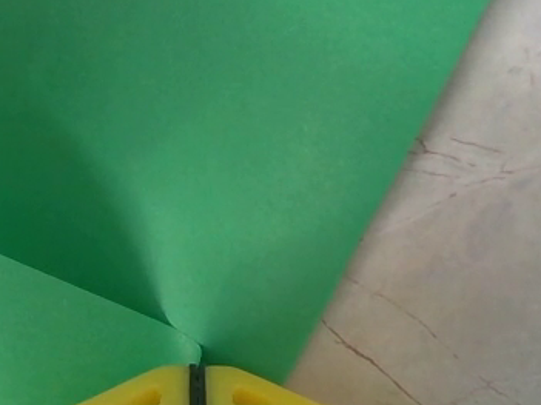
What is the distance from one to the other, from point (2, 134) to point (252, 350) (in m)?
0.06

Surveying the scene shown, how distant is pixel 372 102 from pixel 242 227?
2.6 centimetres

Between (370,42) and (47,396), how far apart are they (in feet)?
0.25

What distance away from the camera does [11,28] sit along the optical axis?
9.8 centimetres

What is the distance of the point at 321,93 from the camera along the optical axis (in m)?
0.09

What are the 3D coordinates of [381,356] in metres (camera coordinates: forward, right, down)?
(0.088, 0.015, 0.022)

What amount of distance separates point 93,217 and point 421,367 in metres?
0.05

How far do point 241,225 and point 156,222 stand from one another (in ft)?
0.04

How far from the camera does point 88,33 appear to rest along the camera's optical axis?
0.09 metres

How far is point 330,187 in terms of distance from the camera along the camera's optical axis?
3.43 inches

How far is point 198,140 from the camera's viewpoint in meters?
0.09

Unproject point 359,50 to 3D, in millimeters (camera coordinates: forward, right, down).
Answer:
(84, 12, -21)

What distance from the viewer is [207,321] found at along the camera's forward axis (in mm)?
94

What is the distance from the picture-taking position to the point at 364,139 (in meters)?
0.09

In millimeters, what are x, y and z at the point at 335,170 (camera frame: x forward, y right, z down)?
(87, 9, -5)

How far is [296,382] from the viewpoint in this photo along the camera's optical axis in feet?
0.30

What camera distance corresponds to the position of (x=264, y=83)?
0.287ft
